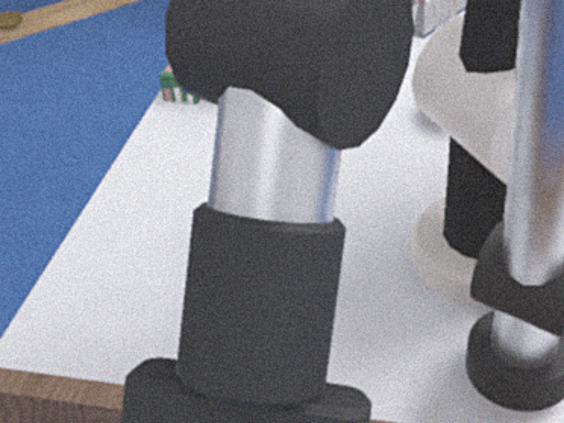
Which is closer: the spot at <552, 281>, the spot at <244, 23>?
spot at <244, 23>
Does the gap between the lens and the spot at <344, 20> exceed 600 millimeters? (yes/no)
no
How far is the spot at <414, 240> from me, looking through this camera in mm? Just the number.
764
